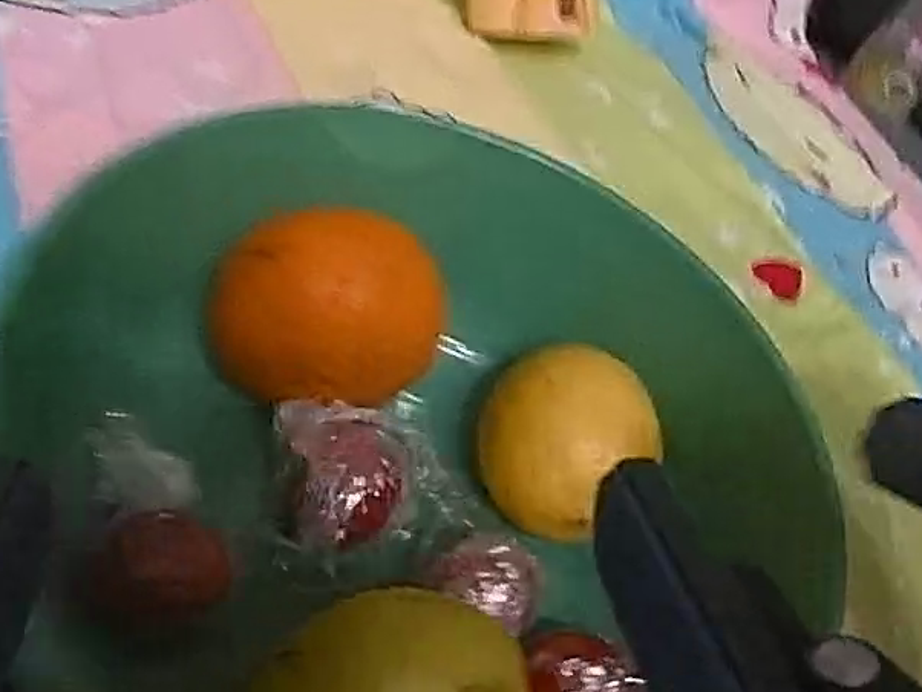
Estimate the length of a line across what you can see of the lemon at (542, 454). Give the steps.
Actual span: about 5.4 cm
Opposite edges: (494, 507), (625, 365)
Apparent span = sqrt((625 - 494)^2 + (507 - 365)^2) = 193 px
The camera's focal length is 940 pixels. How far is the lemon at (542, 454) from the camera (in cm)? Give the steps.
Distance = focal length * actual span / apparent span = 940 * 5.4 / 193 = 26.3 cm
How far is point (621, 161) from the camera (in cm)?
42.6
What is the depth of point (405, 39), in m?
0.448
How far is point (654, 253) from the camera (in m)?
0.264
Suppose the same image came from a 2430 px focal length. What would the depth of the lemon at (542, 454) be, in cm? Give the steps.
Distance = focal length * actual span / apparent span = 2430 * 5.4 / 193 = 68.0 cm
